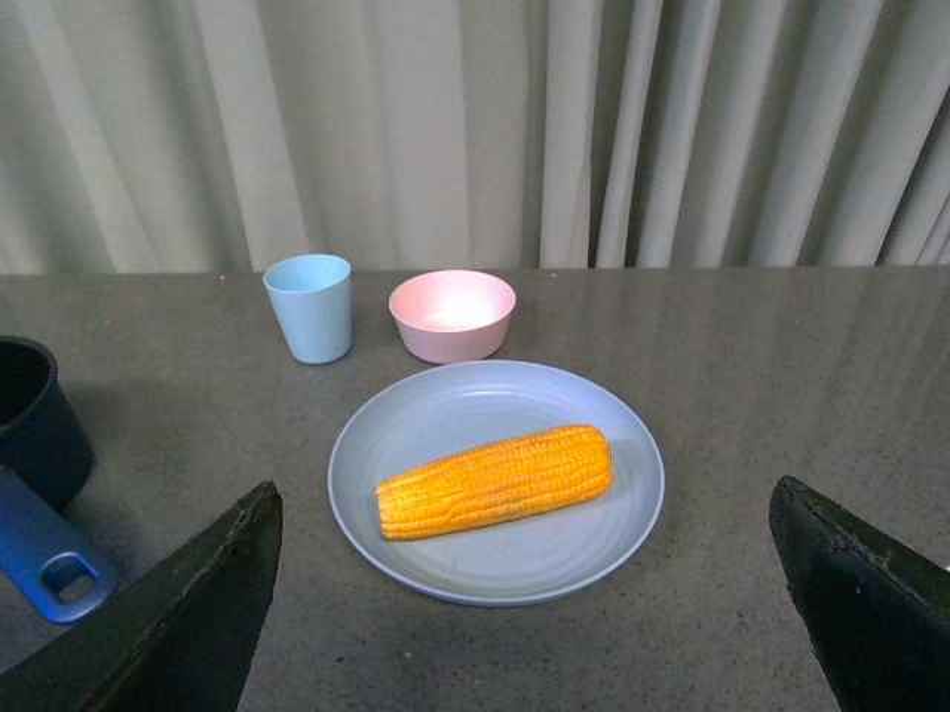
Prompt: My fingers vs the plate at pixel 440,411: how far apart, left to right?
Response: 3.7 cm left

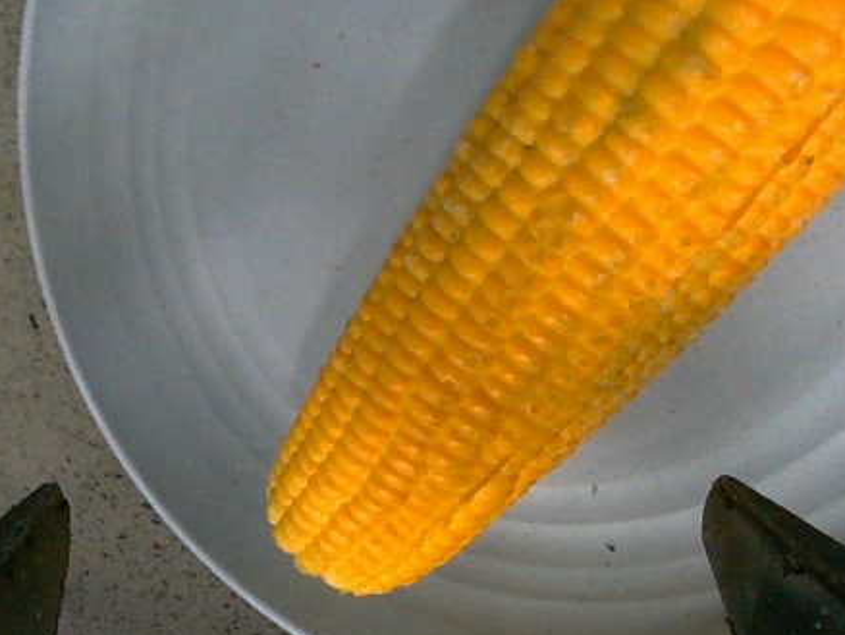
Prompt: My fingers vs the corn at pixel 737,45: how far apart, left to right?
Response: 4.4 cm right

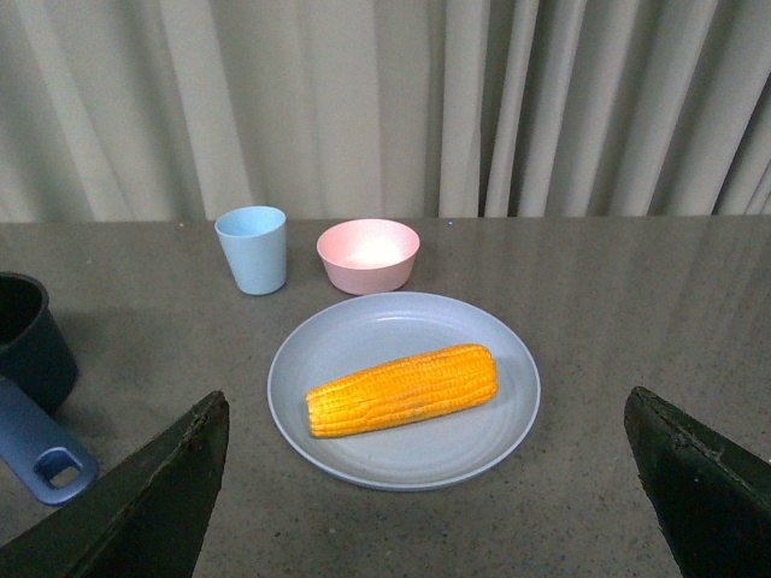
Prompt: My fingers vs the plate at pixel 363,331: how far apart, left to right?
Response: 3.2 cm left

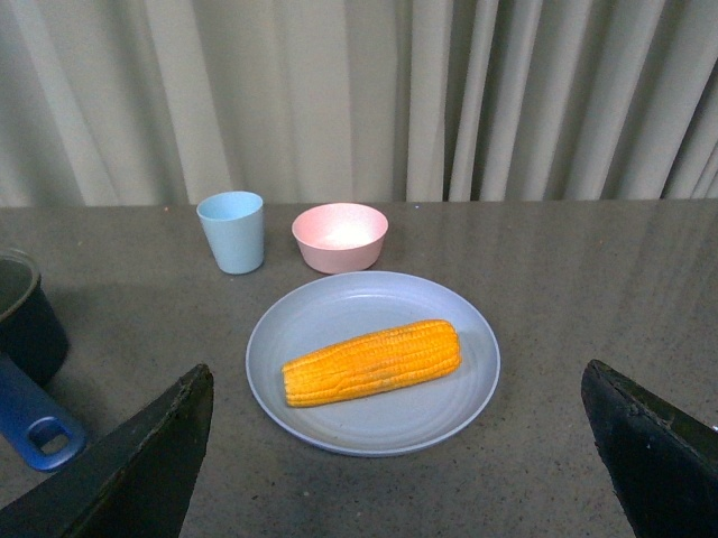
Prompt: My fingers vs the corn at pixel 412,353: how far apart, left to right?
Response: 3.5 cm right

